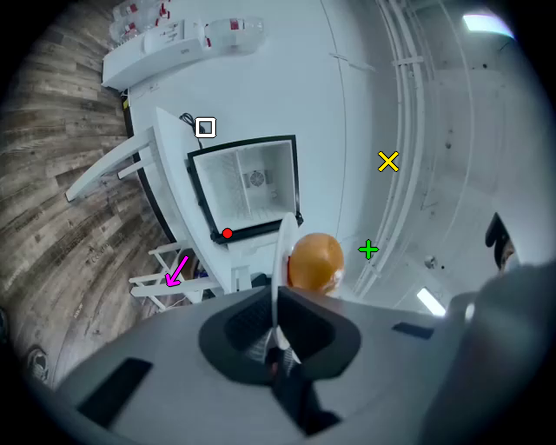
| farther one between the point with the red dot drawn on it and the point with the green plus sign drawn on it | the point with the green plus sign drawn on it |
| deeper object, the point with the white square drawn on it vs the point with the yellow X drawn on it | the point with the yellow X drawn on it |
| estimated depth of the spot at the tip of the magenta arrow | 24.4 inches |
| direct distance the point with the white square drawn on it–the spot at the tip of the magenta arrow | 39.0 inches |
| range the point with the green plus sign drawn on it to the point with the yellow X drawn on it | 60.6 inches |
